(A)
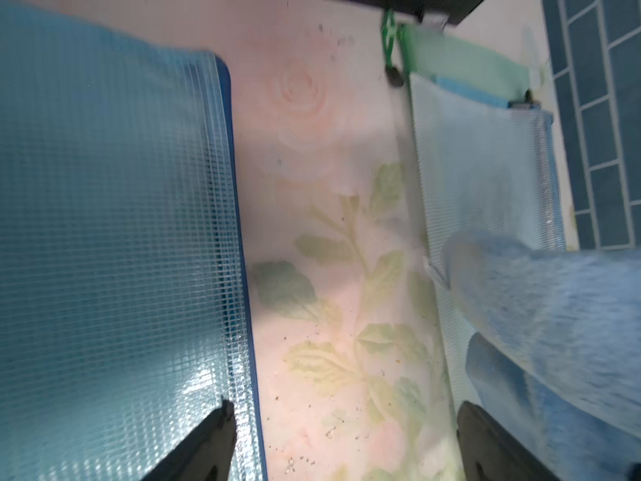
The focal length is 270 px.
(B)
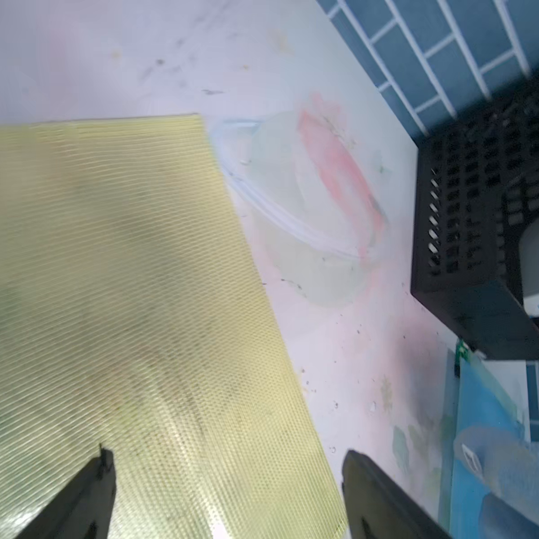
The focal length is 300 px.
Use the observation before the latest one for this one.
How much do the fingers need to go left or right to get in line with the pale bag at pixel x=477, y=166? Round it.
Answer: 13 centimetres to the right
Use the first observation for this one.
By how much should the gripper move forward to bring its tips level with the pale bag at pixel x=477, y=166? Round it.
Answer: around 22 centimetres
